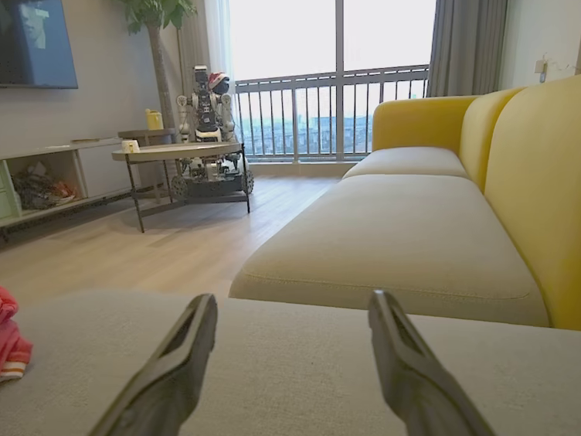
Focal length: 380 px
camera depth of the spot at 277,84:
13.8 feet.
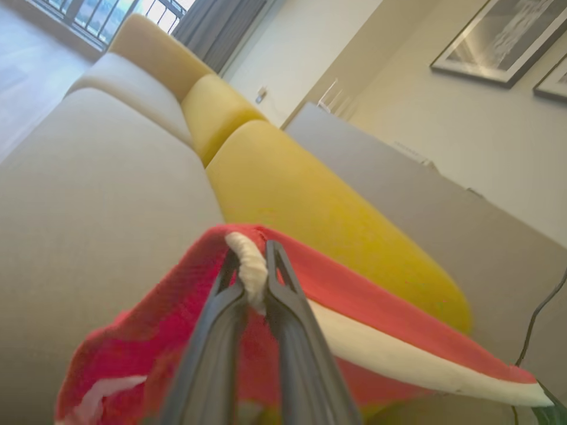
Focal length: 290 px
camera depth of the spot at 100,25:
9.0 feet.
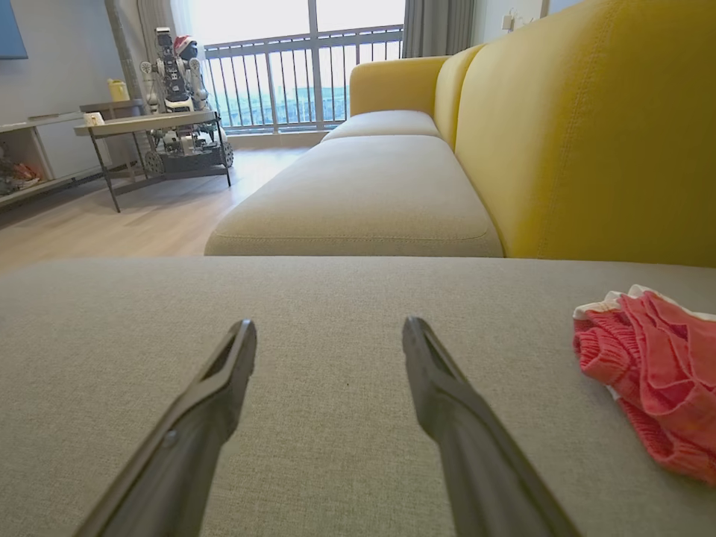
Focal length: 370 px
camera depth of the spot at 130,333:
1.1 feet.
